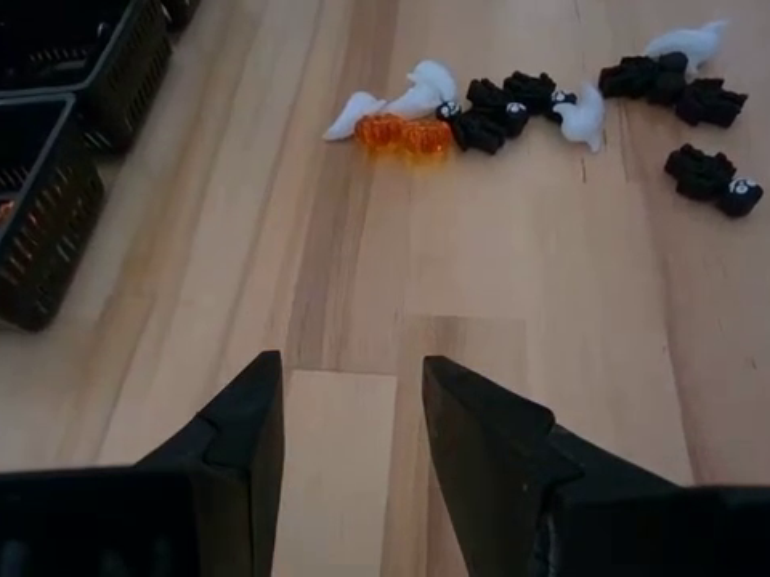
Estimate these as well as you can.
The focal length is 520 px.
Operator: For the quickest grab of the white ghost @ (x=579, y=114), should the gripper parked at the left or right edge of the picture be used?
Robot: Right.
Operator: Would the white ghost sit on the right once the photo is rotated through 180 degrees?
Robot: No.
